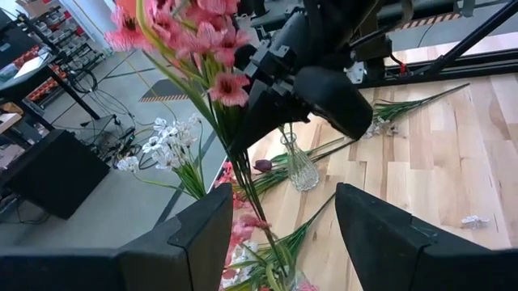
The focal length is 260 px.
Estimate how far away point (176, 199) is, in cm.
200.7
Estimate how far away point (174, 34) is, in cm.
17.1
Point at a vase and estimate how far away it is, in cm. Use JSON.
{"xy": [303, 173], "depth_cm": 59.0}
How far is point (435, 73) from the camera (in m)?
0.676
